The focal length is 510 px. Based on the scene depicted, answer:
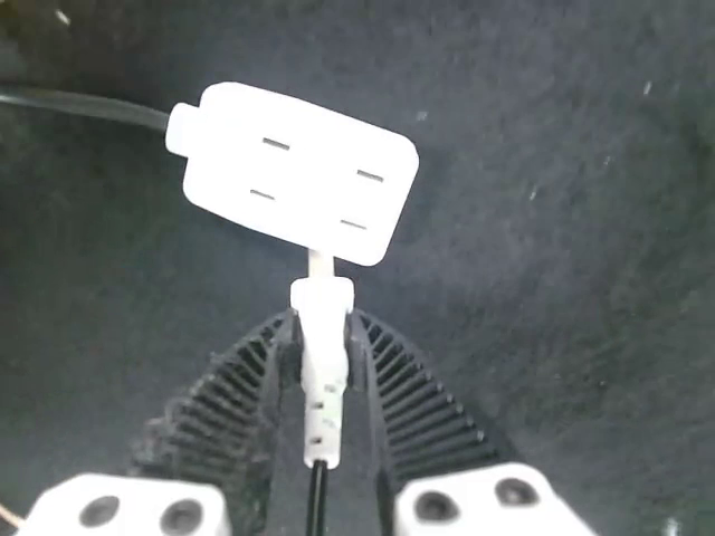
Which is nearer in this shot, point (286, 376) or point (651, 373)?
point (286, 376)

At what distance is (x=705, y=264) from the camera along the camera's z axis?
0.14 m

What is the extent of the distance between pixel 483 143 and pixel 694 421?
0.12 meters

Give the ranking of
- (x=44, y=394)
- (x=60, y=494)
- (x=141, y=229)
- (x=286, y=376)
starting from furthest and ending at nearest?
(x=44, y=394) → (x=141, y=229) → (x=286, y=376) → (x=60, y=494)

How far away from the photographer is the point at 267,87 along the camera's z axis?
0.404 ft

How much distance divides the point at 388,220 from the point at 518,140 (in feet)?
0.13

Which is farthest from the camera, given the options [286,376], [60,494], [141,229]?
[141,229]

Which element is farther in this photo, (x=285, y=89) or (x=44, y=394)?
(x=44, y=394)

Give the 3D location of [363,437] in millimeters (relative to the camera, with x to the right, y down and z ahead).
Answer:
(4, 58, 168)

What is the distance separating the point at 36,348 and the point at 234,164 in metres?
0.09

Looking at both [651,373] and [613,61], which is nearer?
[613,61]

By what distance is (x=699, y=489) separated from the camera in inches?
6.94

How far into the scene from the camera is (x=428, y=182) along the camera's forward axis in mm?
133

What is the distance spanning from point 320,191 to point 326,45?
0.03m

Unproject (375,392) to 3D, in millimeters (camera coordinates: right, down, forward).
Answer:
(5, 26, 99)

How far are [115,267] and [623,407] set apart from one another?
160mm

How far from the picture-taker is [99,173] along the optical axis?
132mm

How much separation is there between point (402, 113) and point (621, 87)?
0.05 meters

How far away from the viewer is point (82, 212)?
5.37 inches

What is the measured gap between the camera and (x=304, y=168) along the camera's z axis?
115mm

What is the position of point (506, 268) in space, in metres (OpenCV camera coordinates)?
(0.044, 0.002, 0.143)

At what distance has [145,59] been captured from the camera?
0.395 feet

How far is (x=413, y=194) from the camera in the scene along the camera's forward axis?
0.440ft
